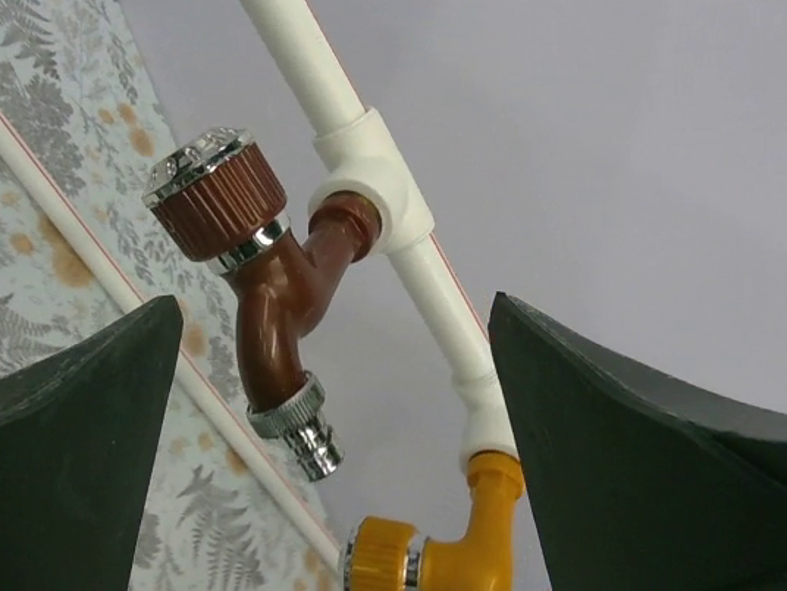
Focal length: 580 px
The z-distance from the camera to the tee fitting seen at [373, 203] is 23.8 cm.
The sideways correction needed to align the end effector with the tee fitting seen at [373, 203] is 1.7 cm right.
